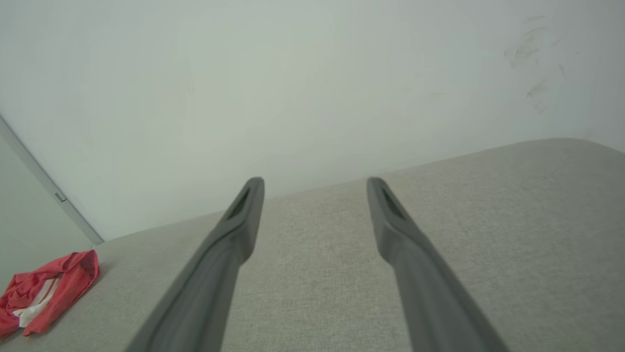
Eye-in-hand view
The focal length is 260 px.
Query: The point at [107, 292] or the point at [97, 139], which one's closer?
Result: point at [107, 292]
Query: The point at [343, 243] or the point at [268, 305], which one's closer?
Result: point at [268, 305]
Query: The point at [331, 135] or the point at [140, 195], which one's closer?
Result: point at [331, 135]
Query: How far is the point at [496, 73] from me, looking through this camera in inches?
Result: 20.8
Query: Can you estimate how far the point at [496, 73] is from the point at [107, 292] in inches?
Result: 33.1
